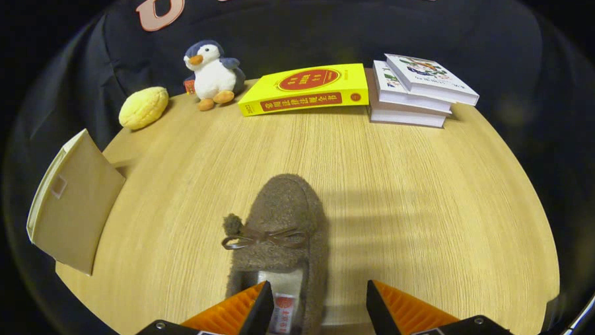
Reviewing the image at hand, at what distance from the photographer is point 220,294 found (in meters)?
0.195

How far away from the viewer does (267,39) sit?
594 mm

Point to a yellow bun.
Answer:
(143,108)

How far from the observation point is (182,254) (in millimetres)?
238

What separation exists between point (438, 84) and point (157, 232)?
0.546 meters

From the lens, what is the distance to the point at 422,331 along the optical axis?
5.3 cm

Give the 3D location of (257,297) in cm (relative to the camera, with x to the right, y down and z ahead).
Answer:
(-2.7, 9.0, 11.0)

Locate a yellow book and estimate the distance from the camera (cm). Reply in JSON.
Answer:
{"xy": [306, 89], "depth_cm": 38.7}

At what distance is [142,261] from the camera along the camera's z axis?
233 mm

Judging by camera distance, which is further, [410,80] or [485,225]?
[410,80]

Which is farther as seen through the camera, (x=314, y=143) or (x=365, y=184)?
(x=314, y=143)

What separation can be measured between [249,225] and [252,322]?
0.346ft

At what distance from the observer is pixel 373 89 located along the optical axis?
389 mm

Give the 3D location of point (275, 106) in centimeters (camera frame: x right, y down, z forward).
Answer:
(-4.6, -13.9, 41.4)

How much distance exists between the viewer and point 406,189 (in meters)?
0.258

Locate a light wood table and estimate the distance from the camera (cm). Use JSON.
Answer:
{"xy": [416, 215], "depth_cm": 22.9}

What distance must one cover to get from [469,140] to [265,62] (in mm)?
662

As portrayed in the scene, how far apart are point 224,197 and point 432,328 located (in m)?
0.297

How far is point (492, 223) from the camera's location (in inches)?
7.65

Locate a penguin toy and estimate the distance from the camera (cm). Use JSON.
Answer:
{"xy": [211, 74], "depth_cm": 46.8}

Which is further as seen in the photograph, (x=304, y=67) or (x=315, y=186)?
(x=304, y=67)
